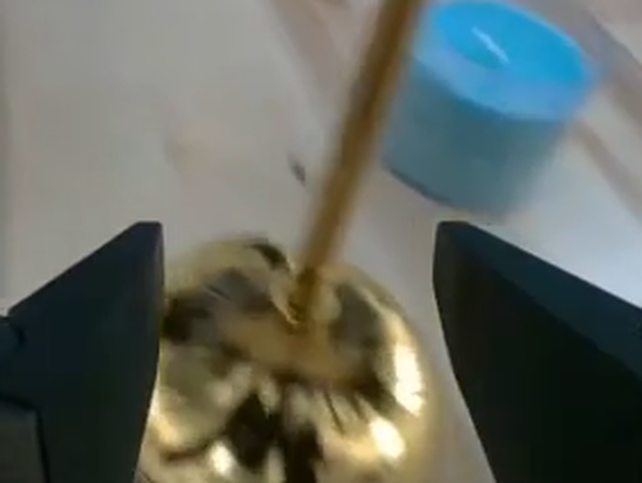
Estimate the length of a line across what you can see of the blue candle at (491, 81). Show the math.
Actual size ≈ 5.8 cm
Opposite edges: (426, 194), (531, 13)
Apparent size = sqrt((531 - 426)^2 + (194 - 13)^2) = 209 px
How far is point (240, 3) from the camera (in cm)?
25.6
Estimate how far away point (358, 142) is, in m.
0.104
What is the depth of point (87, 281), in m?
0.084
